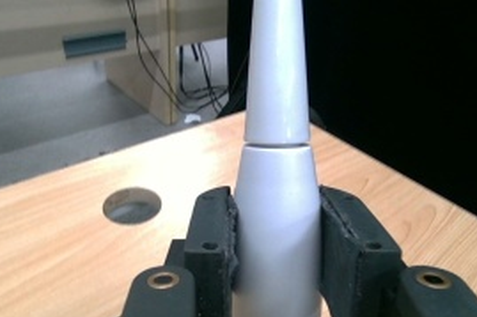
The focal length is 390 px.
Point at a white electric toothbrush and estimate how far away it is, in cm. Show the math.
Pixel: (277, 298)
Endpoints: (234, 197), (318, 199)
Apparent span = sqrt((318 - 234)^2 + (199 - 197)^2) = 84 px
Physical span ≈ 2.0 cm
Distance from the camera = focal length * physical span / apparent span = 390 * 2.0 / 84 = 9.3 cm
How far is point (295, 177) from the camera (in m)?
0.091
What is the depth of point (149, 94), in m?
1.652
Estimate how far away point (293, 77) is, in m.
0.089
